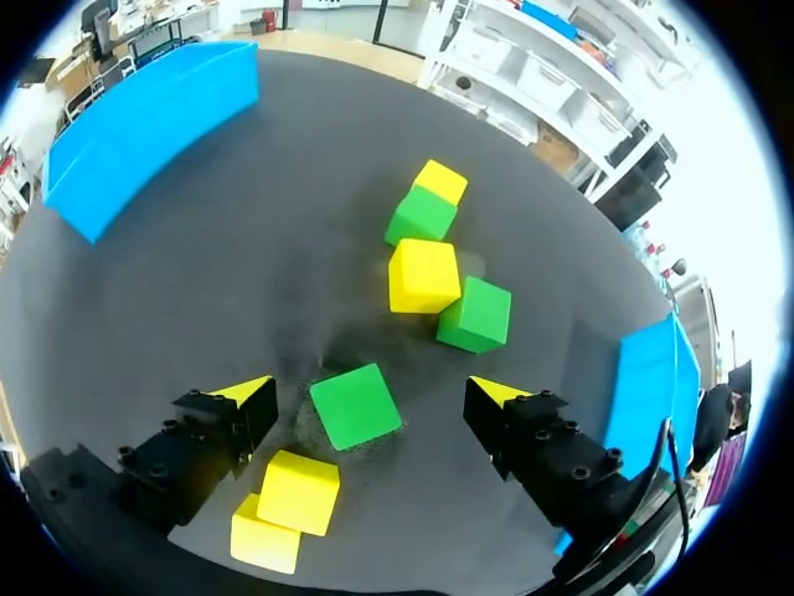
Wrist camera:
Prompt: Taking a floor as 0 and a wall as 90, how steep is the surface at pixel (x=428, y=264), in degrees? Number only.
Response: 3

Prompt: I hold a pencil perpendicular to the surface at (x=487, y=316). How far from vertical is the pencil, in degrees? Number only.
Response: 5

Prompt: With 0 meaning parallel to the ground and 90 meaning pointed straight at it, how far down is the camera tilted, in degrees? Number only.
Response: 66

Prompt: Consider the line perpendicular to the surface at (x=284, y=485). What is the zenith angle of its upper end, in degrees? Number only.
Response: 2

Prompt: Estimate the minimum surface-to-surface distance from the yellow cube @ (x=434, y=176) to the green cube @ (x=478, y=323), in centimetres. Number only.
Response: 5.0

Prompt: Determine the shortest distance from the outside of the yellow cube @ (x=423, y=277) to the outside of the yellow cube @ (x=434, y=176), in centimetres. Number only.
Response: 3.4

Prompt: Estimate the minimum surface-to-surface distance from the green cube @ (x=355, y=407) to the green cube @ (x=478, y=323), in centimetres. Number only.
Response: 4.1

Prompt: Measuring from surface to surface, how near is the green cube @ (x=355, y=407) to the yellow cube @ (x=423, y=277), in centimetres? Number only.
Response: 3.5

